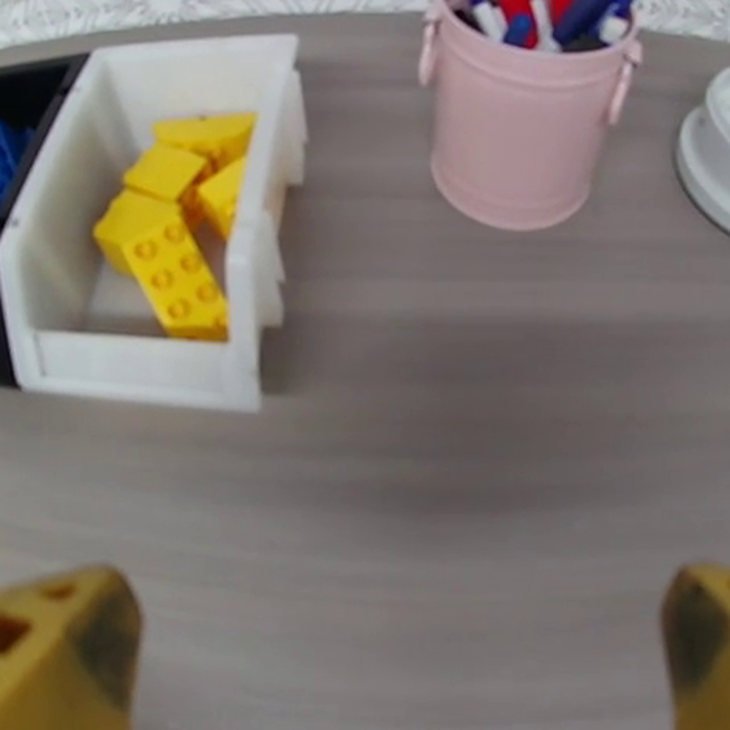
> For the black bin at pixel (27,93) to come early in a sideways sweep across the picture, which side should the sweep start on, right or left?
left
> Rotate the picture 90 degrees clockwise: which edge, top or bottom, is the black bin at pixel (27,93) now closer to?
top
